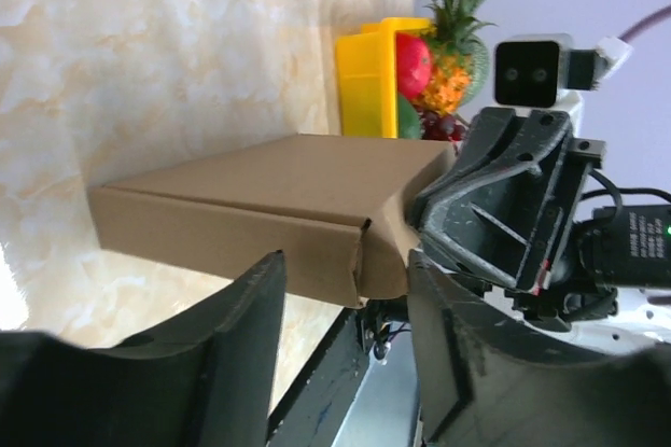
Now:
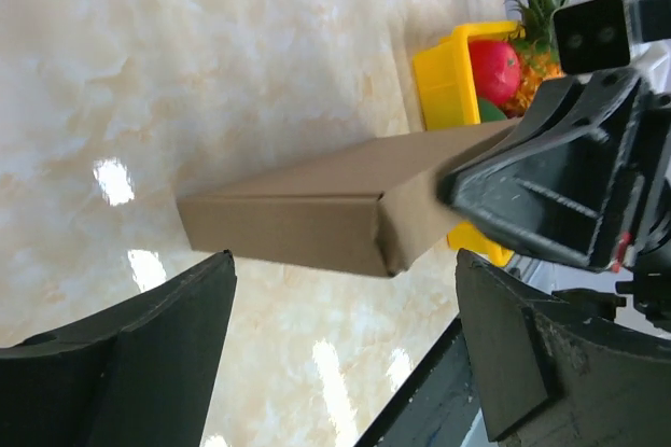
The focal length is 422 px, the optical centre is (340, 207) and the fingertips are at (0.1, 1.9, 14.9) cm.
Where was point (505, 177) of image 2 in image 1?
[464, 203]
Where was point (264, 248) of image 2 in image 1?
[205, 259]
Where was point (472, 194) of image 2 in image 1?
[439, 219]
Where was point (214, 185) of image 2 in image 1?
[133, 173]
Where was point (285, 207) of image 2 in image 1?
[247, 221]
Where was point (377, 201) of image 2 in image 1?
[362, 231]
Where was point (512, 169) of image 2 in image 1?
[469, 196]
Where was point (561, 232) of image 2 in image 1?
[494, 255]
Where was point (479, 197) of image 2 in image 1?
[444, 222]
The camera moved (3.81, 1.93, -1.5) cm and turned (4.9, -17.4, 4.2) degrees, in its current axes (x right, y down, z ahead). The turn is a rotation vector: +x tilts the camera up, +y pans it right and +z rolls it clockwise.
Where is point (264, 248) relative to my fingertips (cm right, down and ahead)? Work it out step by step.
In image 1: (205, 259)
Lens distortion: small
Corrected for the turn = (205, 259) rotated by (-4.9, 17.4, -4.2) degrees = (342, 298)
Disparity in x = 342 - 264 = 78 px
Pixels from centre = 342 - 340 = 2 px
Depth = (focal length · move right - pixels from centre · move ahead) / disparity = (422 · 3.81 - 2 · (-1.5)) / 78 = (1607.82 - (-3)) / 78 = 1610.82 / 78 = 20.7 cm
Right of the camera = (x - centre x) · depth / focal length = (264 - 340) · 20.7 / 422 = -3.7 cm
Down from the camera = (y - centre y) · depth / focal length = (248 - 207) · 20.7 / 422 = 2.0 cm
From the fingertips = (right, down, depth) - fingertips = (-3.7, 2.0, 20.7) - (0.1, 1.9, 14.9) = (-3.8, 0.1, 5.8) cm
Between the fingers? no
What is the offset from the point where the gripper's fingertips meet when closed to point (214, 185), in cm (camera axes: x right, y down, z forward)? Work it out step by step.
In image 1: (133, 173)
Lens distortion: small
Corrected for the turn = (133, 173) rotated by (-4.9, 17.4, -4.2) degrees = (275, 220)
Disparity in x = 275 - 214 = 61 px
Pixels from centre = 275 - 340 = -65 px
Depth = (focal length · move right - pixels from centre · move ahead) / disparity = (422 · 3.81 - (-65) · (-1.5)) / 61 = (1607.82 - 97.5) / 61 = 1510.32 / 61 = 24.8 cm
Right of the camera = (x - centre x) · depth / focal length = (214 - 340) · 24.8 / 422 = -7.4 cm
Down from the camera = (y - centre y) · depth / focal length = (185 - 207) · 24.8 / 422 = -1.3 cm
From the fingertips = (right, down, depth) - fingertips = (-7.4, -1.3, 24.8) - (0.1, 1.9, 14.9) = (-7.5, -3.2, 9.9) cm
Between the fingers? no
